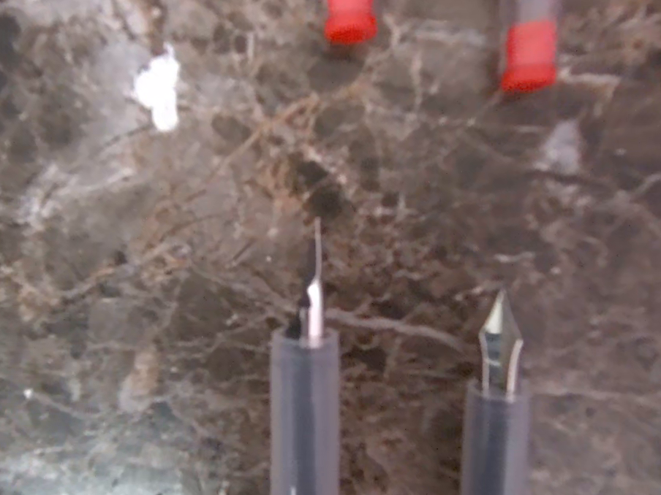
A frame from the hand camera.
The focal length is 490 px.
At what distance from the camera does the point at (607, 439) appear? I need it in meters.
About 0.091 m from the camera.
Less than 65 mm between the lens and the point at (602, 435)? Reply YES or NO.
NO
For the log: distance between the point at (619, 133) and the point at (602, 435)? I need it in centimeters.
~5.0 cm
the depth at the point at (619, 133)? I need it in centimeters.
The camera is 8.7 cm from the point at (619, 133).
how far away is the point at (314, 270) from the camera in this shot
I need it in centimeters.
Roughly 8.5 cm.
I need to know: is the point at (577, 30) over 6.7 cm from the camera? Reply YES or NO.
YES
